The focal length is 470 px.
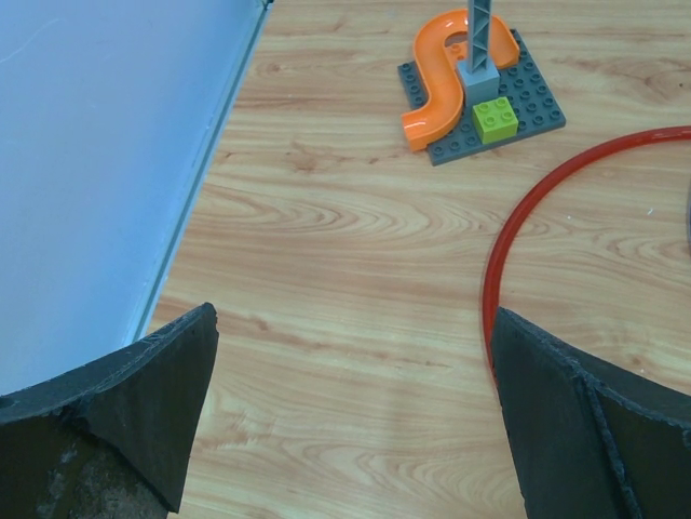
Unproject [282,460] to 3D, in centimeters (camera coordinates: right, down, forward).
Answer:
(-5.0, 15.8, 36.7)

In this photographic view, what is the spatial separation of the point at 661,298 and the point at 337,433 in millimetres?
272

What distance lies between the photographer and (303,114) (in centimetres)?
50.5

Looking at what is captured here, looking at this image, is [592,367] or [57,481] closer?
[57,481]

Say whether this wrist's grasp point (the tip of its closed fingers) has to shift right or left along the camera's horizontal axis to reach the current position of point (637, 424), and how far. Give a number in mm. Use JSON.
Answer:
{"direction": "right", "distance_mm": 43}

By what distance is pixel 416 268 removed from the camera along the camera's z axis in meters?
0.406

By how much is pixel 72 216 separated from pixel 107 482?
1.294 ft

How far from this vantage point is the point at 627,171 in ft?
1.307

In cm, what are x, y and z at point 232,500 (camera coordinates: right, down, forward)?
(-8.8, 18.7, 36.3)

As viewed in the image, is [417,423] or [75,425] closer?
[75,425]

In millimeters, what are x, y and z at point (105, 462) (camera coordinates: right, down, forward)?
(-42, 36, 82)

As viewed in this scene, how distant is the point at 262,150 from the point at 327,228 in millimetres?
124

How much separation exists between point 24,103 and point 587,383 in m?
0.428

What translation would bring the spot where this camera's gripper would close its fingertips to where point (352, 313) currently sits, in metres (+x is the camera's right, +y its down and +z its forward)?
(0.004, 0.027, 0.254)

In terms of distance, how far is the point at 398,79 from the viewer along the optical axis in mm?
495

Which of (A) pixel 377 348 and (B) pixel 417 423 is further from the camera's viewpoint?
(A) pixel 377 348

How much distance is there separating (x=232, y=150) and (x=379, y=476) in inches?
13.90

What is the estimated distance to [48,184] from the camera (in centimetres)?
38.9

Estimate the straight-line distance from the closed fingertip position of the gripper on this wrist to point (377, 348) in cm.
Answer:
24.3

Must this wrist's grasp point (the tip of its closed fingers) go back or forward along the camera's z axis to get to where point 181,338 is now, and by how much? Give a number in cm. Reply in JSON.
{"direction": "back", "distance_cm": 3.2}

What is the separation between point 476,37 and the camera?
395 mm

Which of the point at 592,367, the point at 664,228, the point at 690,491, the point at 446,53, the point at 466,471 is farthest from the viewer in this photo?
the point at 446,53

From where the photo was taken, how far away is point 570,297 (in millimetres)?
367

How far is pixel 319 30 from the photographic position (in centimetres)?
55.2

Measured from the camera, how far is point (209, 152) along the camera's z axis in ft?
1.710

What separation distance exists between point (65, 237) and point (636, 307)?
0.475m

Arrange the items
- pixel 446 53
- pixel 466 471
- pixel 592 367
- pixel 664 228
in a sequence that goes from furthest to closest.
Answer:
pixel 446 53 → pixel 664 228 → pixel 466 471 → pixel 592 367
